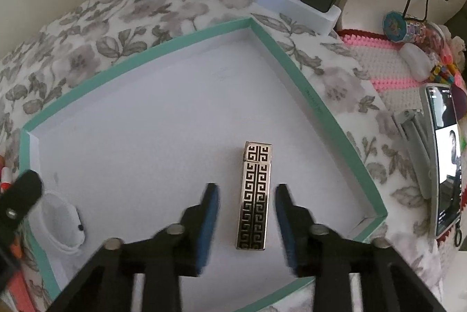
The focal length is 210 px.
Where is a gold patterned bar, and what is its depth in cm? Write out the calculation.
Pixel: (257, 160)
Edge pixels: (241, 195), (268, 197)
Size in pixels = √((268 − 241)² + (197 − 195)²) = 27 px
True size ≈ 1.9 cm
Depth = focal length × true size ÷ size in pixels = 210 × 1.9 ÷ 27 = 14.8 cm
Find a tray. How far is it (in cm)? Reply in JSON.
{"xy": [132, 146], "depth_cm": 16.7}
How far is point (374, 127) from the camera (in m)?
0.194
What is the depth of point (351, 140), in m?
0.186
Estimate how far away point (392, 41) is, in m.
0.270
